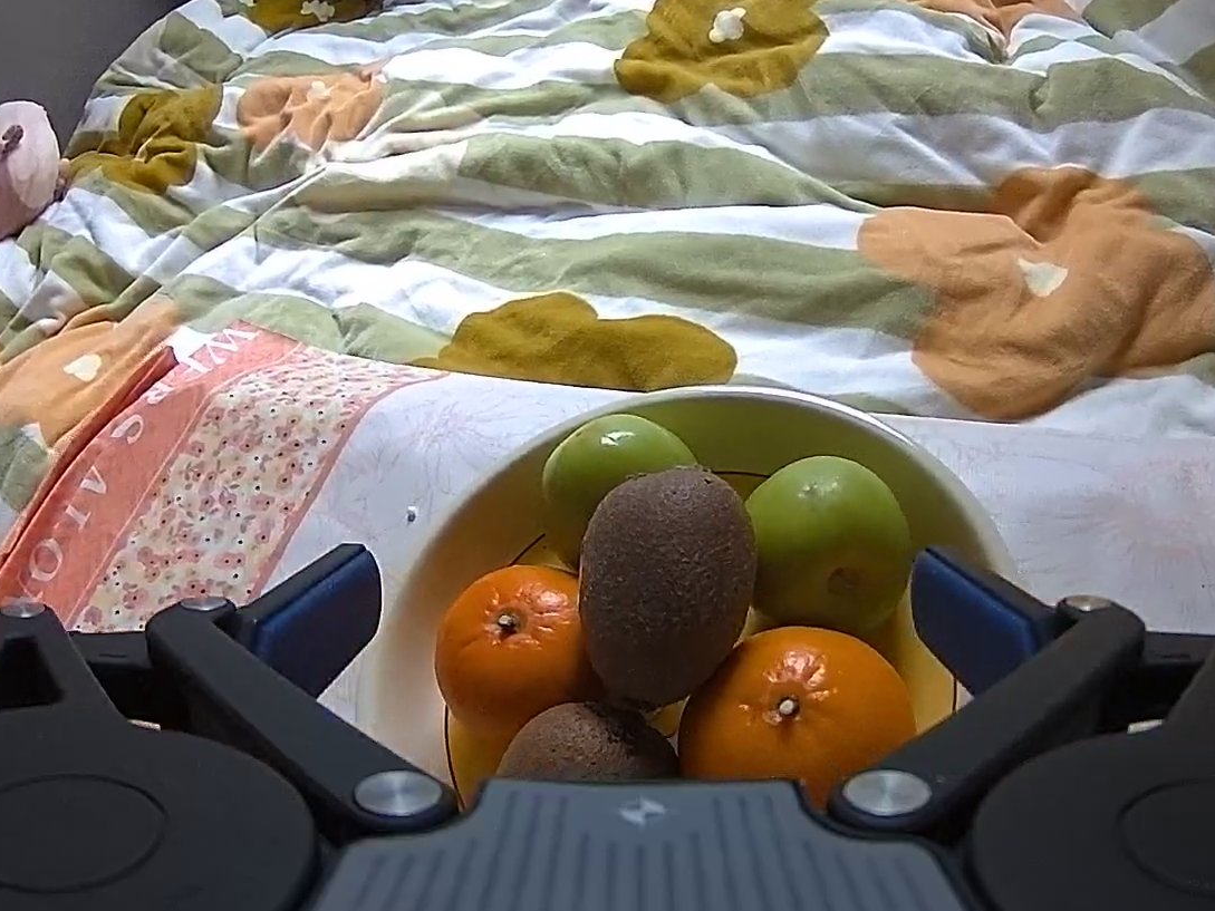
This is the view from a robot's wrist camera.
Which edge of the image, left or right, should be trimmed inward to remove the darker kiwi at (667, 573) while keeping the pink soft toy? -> right
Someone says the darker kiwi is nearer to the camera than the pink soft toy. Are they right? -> yes
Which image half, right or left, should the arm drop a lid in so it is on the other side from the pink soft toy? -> right
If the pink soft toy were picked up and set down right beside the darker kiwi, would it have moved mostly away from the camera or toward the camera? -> toward the camera
